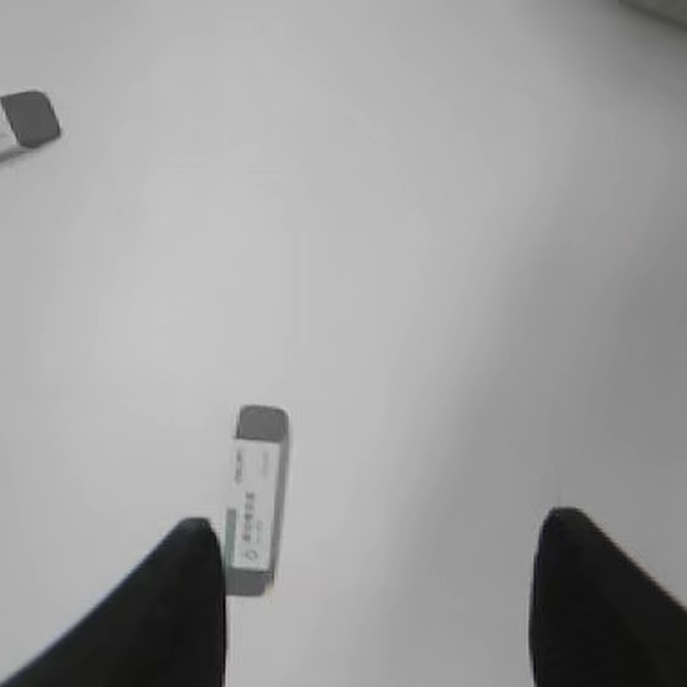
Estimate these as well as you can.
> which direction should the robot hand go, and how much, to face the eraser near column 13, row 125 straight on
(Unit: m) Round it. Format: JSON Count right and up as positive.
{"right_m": -0.11, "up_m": 0.04}
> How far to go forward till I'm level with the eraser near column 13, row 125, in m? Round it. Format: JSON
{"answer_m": 0.18}
